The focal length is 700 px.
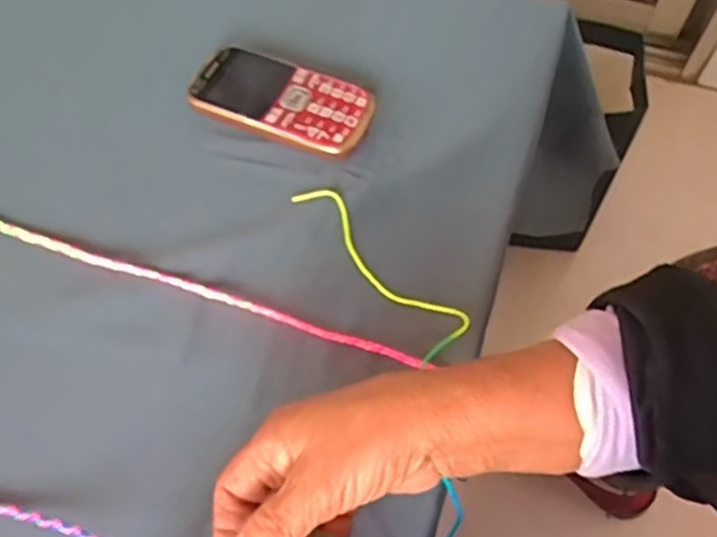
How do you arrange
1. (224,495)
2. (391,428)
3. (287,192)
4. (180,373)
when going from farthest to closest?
1. (287,192)
2. (180,373)
3. (224,495)
4. (391,428)

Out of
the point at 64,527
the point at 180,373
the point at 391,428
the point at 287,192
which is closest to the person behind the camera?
the point at 391,428

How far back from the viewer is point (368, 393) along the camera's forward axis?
1.023 feet

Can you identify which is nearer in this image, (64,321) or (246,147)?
(64,321)

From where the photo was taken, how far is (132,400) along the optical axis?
41.1 centimetres

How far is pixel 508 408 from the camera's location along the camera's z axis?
11.88 inches

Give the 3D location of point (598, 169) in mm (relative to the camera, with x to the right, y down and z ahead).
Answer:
(265, -110, 773)

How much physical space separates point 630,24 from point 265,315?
1.000 m

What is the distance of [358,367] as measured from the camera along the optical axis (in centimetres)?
41.6

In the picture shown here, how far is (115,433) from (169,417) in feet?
0.101

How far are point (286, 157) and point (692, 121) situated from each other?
0.898 metres

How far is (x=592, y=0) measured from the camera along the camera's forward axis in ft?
3.791

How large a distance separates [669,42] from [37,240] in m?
1.049

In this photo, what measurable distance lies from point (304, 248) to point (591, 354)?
211 mm

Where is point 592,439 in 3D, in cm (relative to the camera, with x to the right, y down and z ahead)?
(10.2, 7.5, 30.5)

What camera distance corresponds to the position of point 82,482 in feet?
1.268

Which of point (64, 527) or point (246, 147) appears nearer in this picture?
point (64, 527)

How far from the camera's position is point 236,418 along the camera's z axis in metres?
0.413

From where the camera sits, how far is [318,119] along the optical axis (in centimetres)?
49.0

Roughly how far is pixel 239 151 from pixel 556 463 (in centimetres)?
30.0

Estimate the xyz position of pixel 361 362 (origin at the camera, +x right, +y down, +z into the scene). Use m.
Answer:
(0.002, 0.056, 0.416)

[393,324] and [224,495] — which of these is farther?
[393,324]

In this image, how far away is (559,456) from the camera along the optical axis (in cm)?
31.7
